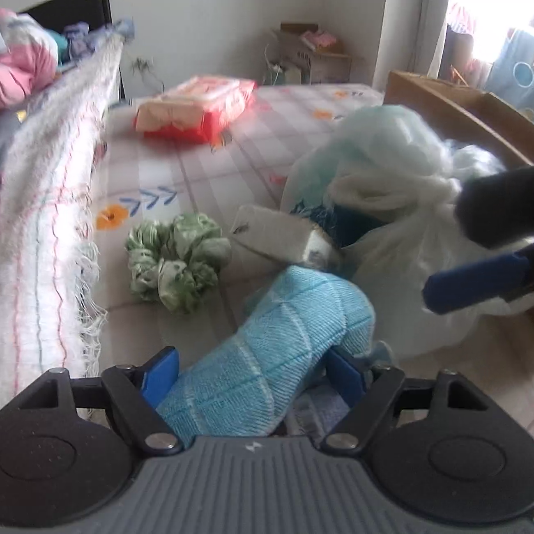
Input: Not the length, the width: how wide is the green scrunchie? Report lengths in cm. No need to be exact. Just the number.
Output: 8
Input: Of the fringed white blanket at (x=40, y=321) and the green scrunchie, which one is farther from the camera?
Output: green scrunchie
